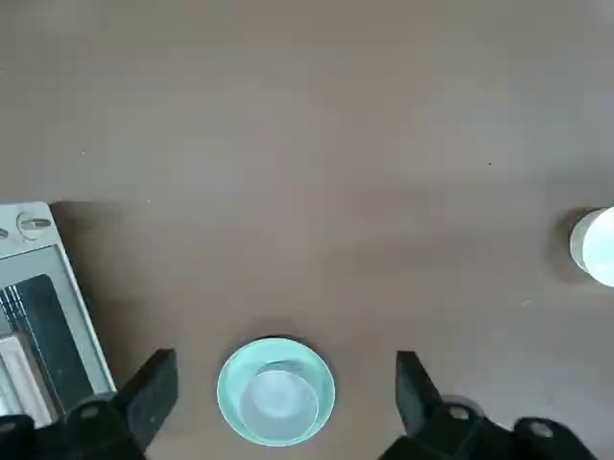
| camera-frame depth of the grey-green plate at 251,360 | 59 cm |
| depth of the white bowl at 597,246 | 53 cm |
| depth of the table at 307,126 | 54 cm |
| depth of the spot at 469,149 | 55 cm |
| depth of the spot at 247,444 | 62 cm |
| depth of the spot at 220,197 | 56 cm |
